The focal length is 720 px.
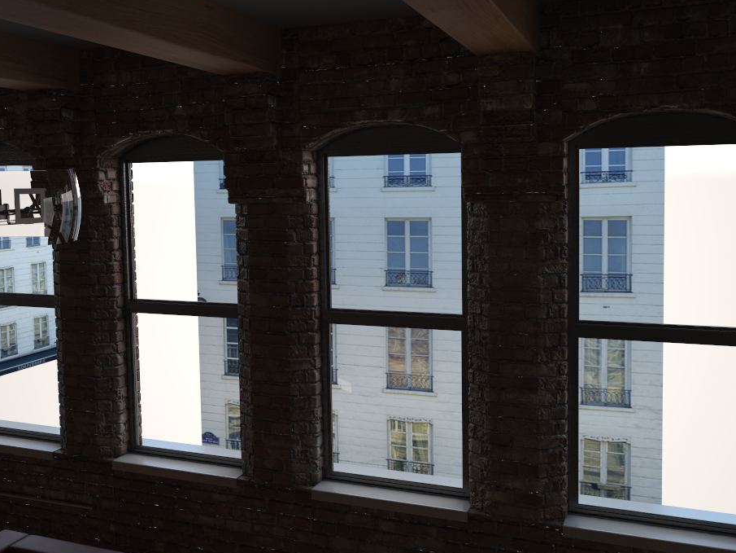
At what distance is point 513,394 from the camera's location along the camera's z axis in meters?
3.87

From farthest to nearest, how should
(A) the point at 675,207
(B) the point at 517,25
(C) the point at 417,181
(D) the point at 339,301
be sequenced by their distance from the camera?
(D) the point at 339,301, (C) the point at 417,181, (A) the point at 675,207, (B) the point at 517,25

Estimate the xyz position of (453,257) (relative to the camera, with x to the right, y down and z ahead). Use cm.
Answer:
(49, -11, 410)

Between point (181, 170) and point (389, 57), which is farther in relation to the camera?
point (181, 170)

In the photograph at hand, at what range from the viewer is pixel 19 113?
191 inches

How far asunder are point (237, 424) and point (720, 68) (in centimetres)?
347

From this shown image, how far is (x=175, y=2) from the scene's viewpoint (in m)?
3.17

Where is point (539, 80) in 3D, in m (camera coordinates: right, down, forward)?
(0.87, -0.99, 3.58)

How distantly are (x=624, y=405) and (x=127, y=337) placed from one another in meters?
3.22

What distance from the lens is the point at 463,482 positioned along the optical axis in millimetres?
4210

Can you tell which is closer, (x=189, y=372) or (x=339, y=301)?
(x=339, y=301)

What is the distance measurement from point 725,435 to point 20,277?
4.71 m

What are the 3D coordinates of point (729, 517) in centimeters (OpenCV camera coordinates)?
(184, 122, 371)

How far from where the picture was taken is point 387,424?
4352 millimetres

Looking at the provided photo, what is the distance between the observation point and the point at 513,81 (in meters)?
3.45

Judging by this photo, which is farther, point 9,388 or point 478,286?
point 9,388

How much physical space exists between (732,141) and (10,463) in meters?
5.10

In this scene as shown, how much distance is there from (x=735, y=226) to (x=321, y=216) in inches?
88.9

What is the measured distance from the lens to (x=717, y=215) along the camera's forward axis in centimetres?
357

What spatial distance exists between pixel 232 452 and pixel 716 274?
311 cm

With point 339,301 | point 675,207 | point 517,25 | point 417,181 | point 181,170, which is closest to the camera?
point 517,25

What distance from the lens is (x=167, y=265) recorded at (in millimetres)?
4834

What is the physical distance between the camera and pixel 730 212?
3.54 m
